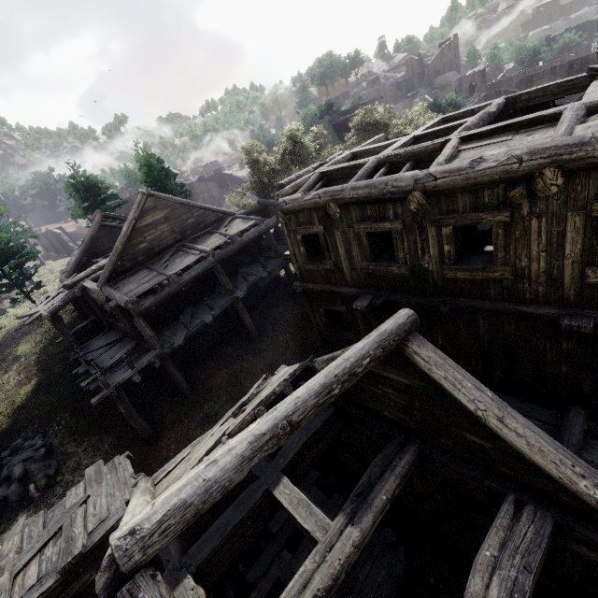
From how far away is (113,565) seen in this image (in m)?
3.04

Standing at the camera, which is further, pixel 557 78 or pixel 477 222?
pixel 557 78

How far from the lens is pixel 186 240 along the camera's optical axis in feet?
54.4

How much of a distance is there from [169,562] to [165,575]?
0.24 meters

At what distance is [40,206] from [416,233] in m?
93.1

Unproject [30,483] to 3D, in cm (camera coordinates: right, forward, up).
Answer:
(-1174, 1306, -806)

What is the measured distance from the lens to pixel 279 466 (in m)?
6.63

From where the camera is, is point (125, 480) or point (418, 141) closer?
point (125, 480)

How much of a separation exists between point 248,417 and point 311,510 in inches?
85.9

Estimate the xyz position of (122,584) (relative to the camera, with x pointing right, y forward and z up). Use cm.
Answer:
(-177, 301, -287)

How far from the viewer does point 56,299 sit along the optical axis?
17125 mm

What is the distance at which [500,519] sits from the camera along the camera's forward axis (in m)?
4.67

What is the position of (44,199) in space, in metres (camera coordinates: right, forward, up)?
(-61.10, 71.75, 23.88)

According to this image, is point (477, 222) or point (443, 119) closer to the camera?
point (477, 222)

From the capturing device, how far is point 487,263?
6.16 metres

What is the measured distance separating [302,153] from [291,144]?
7.11 ft

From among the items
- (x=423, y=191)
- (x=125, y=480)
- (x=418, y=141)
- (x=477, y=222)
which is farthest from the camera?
(x=418, y=141)

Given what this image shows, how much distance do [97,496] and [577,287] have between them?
1180cm

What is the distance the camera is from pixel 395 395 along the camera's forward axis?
6.11 metres

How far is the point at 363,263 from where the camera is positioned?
8180mm

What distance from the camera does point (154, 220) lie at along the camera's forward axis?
1558 cm

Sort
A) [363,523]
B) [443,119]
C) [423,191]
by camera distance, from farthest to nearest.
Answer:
1. [443,119]
2. [423,191]
3. [363,523]

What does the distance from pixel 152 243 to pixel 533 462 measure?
16.7 metres
